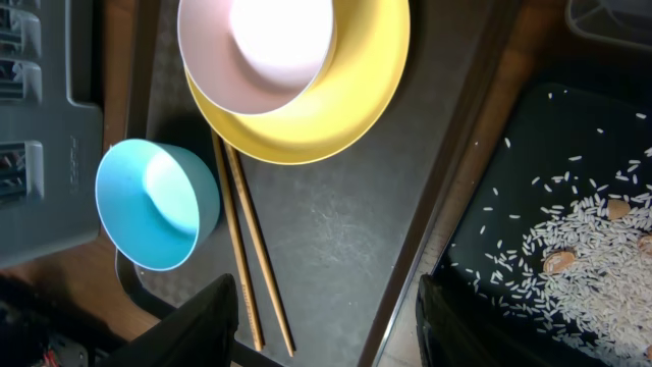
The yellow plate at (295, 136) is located 19cm from the end effector's fingertips.
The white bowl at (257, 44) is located 23cm from the end effector's fingertips.
